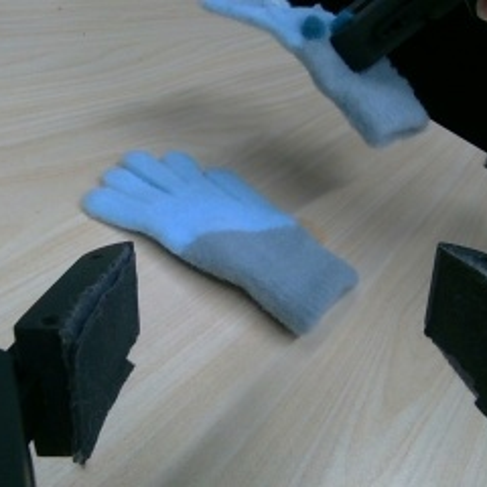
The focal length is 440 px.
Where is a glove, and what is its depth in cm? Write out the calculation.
Location: (195, 207)
Endpoints: (116, 167), (339, 296)
Size in pixels = sqrt((339 - 116)^2 + (296 - 167)^2) = 258 px
Physical size: about 13.1 cm
Depth = focal length * physical size / size in pixels = 440 * 13.1 / 258 = 22.3 cm
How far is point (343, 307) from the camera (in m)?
0.219
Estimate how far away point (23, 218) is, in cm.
19.5
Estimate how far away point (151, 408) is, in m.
0.153
